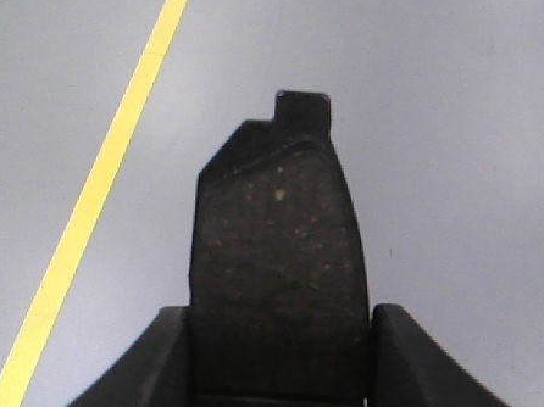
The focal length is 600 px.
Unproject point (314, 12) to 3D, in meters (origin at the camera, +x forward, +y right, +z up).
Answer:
(1.611, 0.113, 0.511)

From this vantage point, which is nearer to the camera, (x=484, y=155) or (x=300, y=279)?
(x=300, y=279)

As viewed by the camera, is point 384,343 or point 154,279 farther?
point 154,279

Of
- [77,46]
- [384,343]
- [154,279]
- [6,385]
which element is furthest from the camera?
[77,46]

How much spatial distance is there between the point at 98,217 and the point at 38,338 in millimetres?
265

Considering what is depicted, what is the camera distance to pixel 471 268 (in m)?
1.199

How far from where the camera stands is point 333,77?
1483mm

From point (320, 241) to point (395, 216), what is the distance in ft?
3.850

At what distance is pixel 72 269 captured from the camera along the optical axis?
3.874 ft

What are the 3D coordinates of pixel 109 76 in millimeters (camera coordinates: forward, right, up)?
(1474, -394, 310)

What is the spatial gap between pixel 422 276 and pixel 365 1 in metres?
0.825

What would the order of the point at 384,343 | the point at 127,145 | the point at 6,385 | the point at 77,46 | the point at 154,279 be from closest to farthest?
1. the point at 384,343
2. the point at 6,385
3. the point at 154,279
4. the point at 127,145
5. the point at 77,46

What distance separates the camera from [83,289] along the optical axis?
1.162m

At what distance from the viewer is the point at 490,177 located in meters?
1.322

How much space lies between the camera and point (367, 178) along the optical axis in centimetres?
131.8

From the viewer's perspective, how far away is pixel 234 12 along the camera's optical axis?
1607 mm

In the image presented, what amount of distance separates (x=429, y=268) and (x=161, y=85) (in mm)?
759

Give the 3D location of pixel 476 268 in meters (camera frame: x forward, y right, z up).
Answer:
(1.199, 0.407, -0.130)

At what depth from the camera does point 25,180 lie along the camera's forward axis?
4.272ft

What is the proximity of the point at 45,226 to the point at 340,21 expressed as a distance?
2.962 feet

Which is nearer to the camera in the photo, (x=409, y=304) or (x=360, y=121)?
(x=409, y=304)

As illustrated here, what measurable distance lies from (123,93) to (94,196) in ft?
0.985

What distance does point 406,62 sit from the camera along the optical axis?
151.1cm
